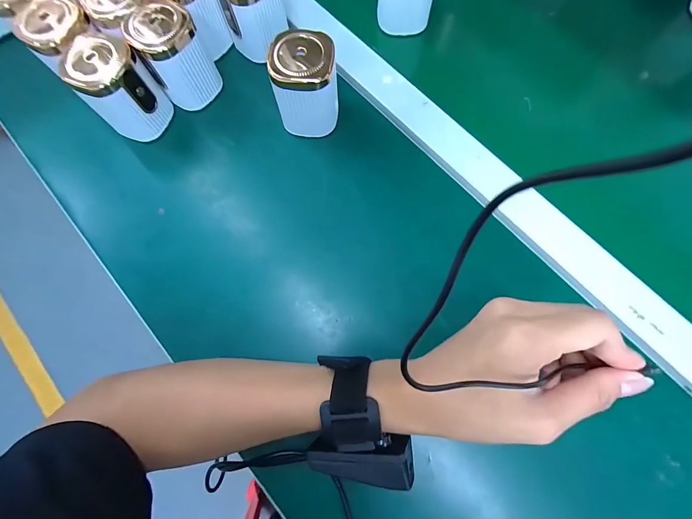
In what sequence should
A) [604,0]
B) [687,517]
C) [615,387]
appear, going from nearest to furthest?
1. [615,387]
2. [687,517]
3. [604,0]

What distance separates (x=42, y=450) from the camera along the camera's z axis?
0.190 meters

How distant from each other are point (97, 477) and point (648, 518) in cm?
38.0

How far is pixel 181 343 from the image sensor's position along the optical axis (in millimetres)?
328

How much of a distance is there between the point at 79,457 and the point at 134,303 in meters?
0.139

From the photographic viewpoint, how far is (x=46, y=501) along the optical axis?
0.562 ft

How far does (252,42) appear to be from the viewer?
0.347 m

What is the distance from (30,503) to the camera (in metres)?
0.165

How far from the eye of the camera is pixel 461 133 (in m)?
0.329

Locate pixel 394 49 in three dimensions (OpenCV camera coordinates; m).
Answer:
(0.067, -0.287, 0.461)

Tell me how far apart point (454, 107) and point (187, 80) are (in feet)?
1.176

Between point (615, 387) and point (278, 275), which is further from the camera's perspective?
point (278, 275)

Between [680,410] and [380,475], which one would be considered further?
[680,410]

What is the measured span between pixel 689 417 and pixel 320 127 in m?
0.393

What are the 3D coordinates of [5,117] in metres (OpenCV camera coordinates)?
(-0.368, -0.154, 0.364)

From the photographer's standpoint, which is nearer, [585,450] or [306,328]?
[585,450]

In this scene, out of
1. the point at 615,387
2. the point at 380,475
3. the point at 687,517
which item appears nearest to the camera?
the point at 615,387

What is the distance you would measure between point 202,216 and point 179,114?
108mm

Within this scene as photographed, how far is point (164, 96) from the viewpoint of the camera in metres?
0.332

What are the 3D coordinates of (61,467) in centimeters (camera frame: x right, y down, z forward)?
(-15.5, 11.4, 18.4)

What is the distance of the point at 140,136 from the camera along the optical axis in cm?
33.3

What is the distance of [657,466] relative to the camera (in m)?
0.256

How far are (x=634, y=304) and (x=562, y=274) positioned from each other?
6.2 centimetres
